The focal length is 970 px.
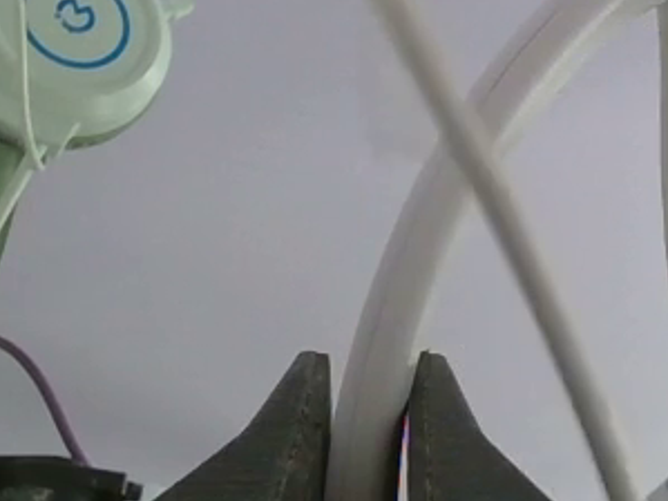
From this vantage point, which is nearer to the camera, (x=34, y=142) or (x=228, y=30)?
(x=34, y=142)

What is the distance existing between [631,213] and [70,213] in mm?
458

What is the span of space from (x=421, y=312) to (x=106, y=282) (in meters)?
0.73

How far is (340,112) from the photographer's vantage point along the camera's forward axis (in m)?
0.78

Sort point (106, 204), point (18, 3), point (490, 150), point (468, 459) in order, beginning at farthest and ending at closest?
point (106, 204)
point (18, 3)
point (490, 150)
point (468, 459)

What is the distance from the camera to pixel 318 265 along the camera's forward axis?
0.84 m

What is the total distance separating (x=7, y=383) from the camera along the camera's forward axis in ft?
2.81

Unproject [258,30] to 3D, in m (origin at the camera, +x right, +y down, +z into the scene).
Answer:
(-0.056, -0.166, 0.737)

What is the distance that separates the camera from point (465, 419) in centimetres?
11.0

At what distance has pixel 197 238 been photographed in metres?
0.81

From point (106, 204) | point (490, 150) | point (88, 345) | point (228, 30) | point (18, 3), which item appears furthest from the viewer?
point (88, 345)

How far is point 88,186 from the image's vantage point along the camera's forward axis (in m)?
0.78

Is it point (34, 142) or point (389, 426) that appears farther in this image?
point (34, 142)

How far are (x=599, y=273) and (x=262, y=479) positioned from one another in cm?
76.0

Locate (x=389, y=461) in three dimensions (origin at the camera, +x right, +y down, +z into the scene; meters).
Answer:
(0.007, 0.025, 0.117)

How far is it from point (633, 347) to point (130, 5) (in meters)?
0.55

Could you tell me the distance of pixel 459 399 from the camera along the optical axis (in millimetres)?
118

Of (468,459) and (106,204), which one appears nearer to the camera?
(468,459)

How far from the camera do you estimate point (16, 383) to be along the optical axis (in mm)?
858

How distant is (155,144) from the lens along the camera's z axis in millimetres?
770

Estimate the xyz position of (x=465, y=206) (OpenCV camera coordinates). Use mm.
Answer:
(17, -6, 122)

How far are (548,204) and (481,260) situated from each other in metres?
0.07

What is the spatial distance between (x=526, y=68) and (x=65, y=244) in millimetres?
721
